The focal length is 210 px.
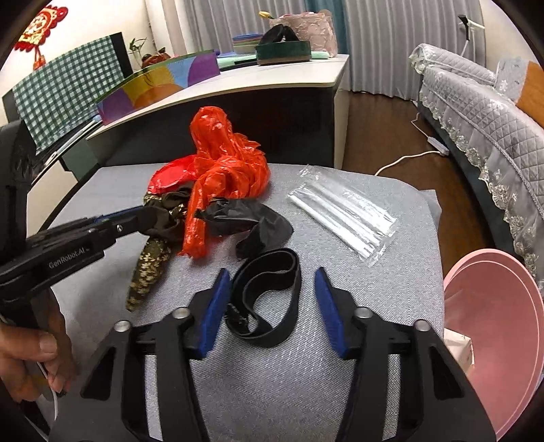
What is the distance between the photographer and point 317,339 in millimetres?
116

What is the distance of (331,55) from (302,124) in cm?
61.8

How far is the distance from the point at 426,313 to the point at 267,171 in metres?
0.191

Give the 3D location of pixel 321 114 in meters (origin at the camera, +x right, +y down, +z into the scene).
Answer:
(0.051, -0.112, 0.189)

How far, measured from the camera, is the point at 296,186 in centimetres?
21.6

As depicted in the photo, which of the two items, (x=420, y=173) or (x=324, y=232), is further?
(x=420, y=173)

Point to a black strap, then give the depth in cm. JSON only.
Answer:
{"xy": [268, 289], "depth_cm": 14.5}

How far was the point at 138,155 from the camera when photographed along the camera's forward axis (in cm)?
33.2

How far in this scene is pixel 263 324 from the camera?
12.5 centimetres

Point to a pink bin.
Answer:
(492, 333)

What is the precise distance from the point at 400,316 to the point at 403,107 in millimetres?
1821

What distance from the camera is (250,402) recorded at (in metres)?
0.092

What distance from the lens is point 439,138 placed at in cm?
84.2

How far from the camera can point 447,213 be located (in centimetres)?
53.0

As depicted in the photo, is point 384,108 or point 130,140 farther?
point 384,108

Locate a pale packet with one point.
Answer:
[459,346]

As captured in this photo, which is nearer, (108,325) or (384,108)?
(108,325)

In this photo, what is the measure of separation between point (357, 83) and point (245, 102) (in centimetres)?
195.7

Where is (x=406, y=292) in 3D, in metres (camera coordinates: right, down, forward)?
(0.097, 0.050, 0.123)

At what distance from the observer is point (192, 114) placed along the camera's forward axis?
0.233 metres
